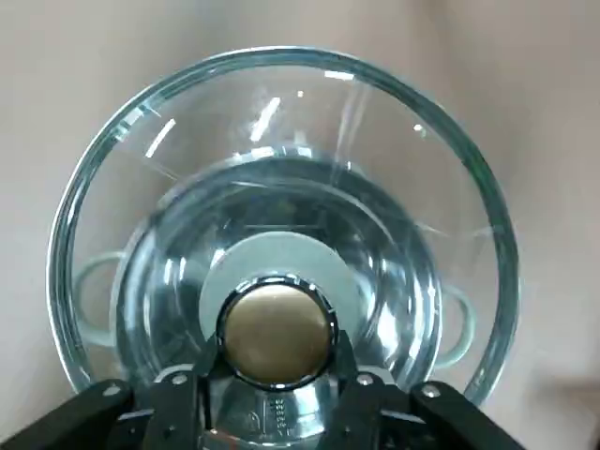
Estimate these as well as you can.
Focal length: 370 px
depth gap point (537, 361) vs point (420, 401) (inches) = 13.6
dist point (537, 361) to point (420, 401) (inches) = 17.6
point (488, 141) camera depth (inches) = 16.4
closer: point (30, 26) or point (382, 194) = point (382, 194)
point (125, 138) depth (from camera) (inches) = 7.4
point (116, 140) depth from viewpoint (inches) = 7.3
